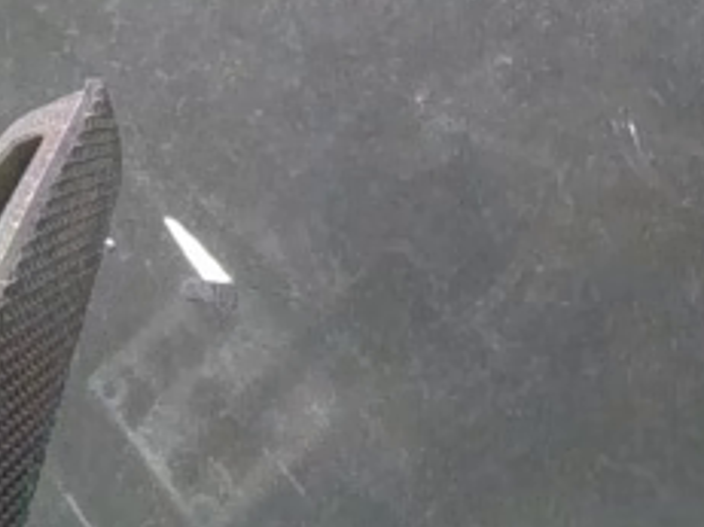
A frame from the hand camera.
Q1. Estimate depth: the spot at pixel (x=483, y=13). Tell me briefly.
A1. Roughly 0.222 meters from the viewpoint.

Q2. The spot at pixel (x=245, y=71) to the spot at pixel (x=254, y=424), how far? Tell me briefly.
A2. Around 0.084 meters, point to point.

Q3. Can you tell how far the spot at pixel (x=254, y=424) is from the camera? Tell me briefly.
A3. Roughly 0.235 meters from the viewpoint.

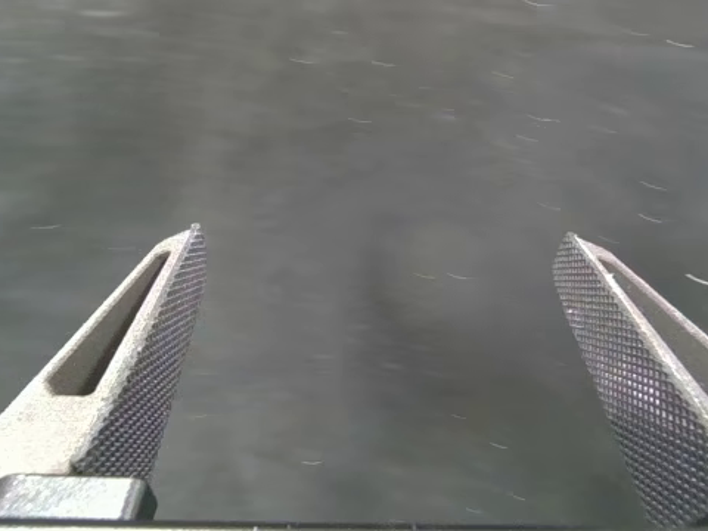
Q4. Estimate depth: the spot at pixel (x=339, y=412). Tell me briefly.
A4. Roughly 0.201 meters from the viewpoint.

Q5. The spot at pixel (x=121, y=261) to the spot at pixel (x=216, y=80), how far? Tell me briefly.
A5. Around 0.113 meters, point to point.

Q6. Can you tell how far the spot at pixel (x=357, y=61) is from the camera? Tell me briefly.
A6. Roughly 0.272 meters from the viewpoint.

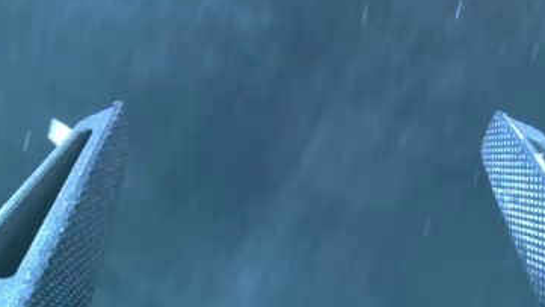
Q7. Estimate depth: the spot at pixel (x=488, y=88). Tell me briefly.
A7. Roughly 0.286 meters from the viewpoint.

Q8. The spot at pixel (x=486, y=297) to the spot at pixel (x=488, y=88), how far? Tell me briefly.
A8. Around 0.119 meters, point to point.

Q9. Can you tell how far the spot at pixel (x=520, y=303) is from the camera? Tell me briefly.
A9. Roughly 0.270 meters from the viewpoint.

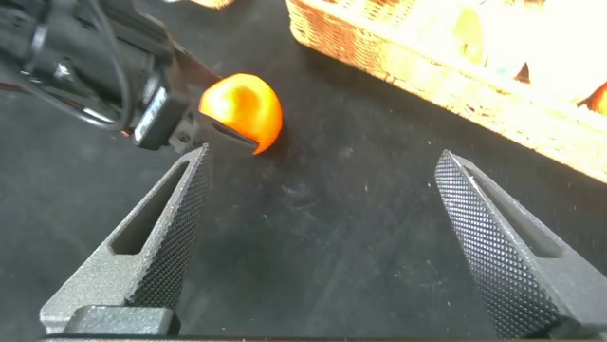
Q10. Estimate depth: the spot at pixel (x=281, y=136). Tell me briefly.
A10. Roughly 0.310 meters from the viewpoint.

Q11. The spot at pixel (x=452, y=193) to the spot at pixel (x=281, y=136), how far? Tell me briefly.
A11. Around 0.215 meters, point to point.

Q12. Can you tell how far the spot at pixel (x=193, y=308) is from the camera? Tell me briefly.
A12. Roughly 0.281 meters from the viewpoint.

